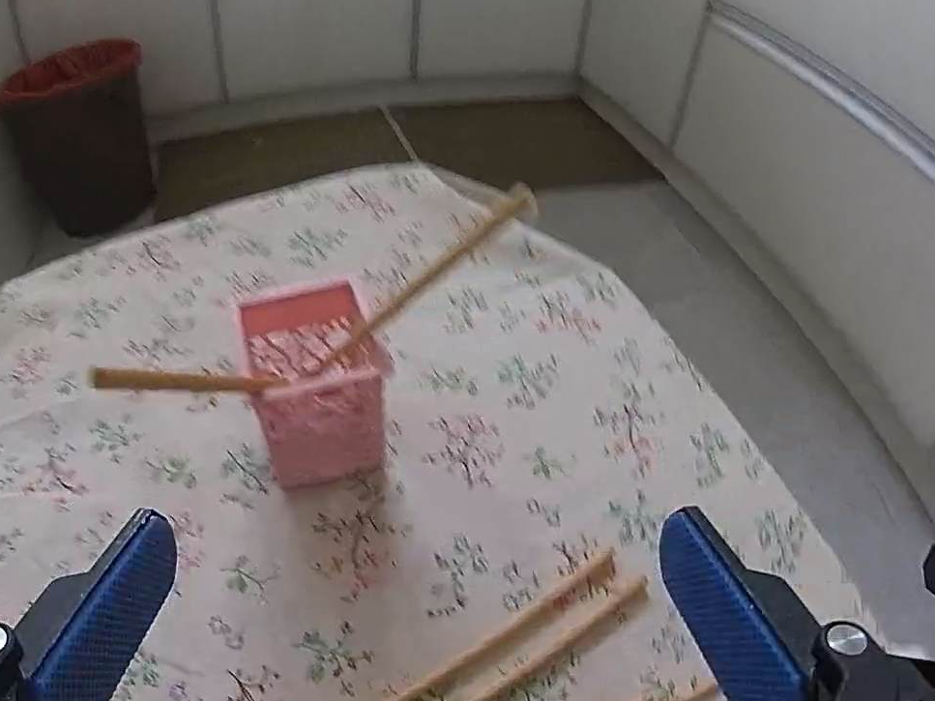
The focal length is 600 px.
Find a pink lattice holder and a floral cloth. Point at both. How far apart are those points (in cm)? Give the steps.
Pink lattice holder: at (322, 426), depth ≈ 32.1 cm
Floral cloth: at (553, 422), depth ≈ 40.1 cm
Difference in the image plane ≈ 14.5 cm
Depth difference = 40.1 - 32.1 = 8.0 cm
Straight-line distance = √(difference in the image plane² + depth difference²) = √(14.5² + 8.0²) = 16.6 cm
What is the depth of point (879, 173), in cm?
59.7
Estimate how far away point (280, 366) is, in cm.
35.3
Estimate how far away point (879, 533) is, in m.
0.606
